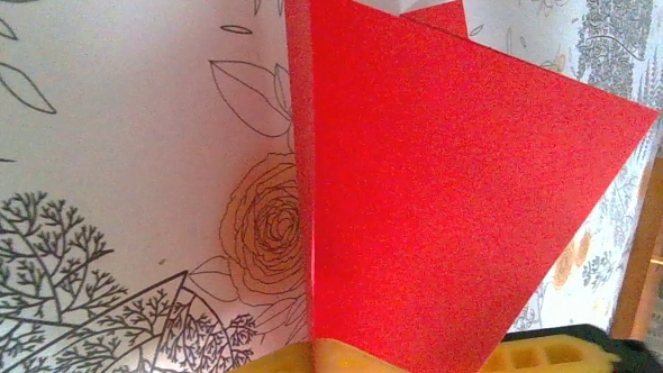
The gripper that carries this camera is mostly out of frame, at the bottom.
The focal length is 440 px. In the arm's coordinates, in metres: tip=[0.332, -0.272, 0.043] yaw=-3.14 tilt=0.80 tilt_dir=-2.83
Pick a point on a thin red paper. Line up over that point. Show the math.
Thin red paper: pixel (466, 157)
Where the gripper would land: (243, 321)
Error right in the picture ~ 0.048 m
Error up in the picture ~ 0.039 m
Picture right, in the arm's axes = (cos(yaw), sin(yaw)) = (cos(-3.14), sin(-3.14)) = (-1.000, -0.002)
Picture up, in the arm's axes = (-sin(yaw), cos(yaw)) = (0.002, -1.000)
Move = error right * picture right + error up * picture up = 0.048 * (-1.000, -0.002) + 0.039 * (0.002, -1.000) = (-0.048, -0.039) m
Target = tip + move = (0.332, -0.272) + (-0.048, -0.039) = (0.284, -0.311) m
Length of the move = sqrt((-0.048)**2 + (-0.039)**2) = 0.062 m
Lined up before moving (within 0.02 m)? 0.062 >= 0.02, so no
